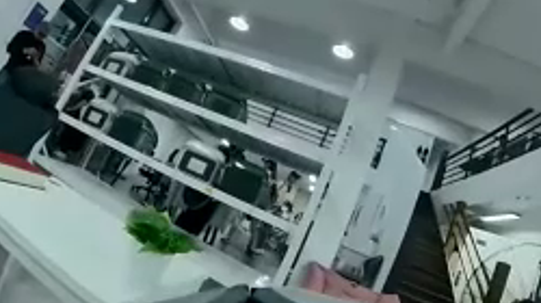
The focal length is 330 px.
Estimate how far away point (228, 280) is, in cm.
168.5
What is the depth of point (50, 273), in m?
0.554
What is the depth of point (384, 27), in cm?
245.2
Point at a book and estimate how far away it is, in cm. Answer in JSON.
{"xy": [1, 165], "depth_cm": 80.2}
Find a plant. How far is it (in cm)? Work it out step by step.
Position in the image: (148, 226)
Edges: (133, 212), (178, 253)
Size in the image = sqrt((178 - 133)^2 + (253 - 212)^2) = 61 px
Physical size: about 13.4 cm
Distance = focal length * physical size / size in the image = 330 * 13.4 / 61 = 72.5 cm
